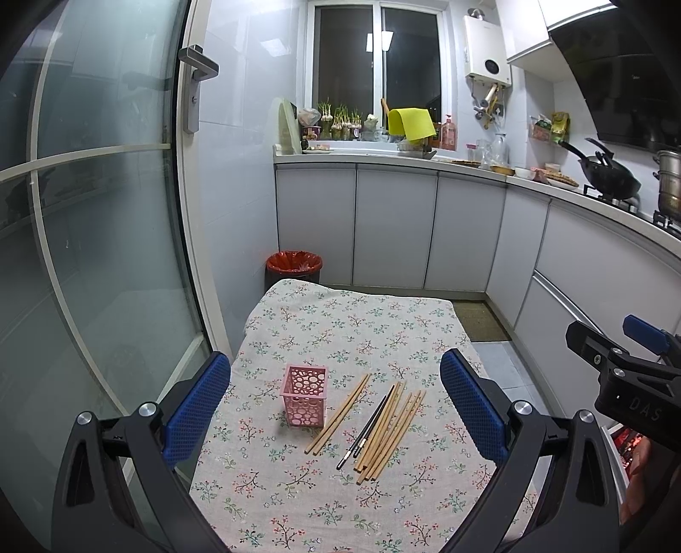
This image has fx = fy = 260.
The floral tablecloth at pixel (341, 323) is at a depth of 0.737 m.
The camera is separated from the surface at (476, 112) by 1.350 m.
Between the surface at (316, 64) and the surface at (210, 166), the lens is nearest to the surface at (210, 166).
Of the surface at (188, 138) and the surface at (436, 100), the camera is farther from the surface at (436, 100).
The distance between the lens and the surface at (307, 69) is 1.441 m.
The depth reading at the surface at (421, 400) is 0.493 m.
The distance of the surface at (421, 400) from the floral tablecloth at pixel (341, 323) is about 0.324 m.
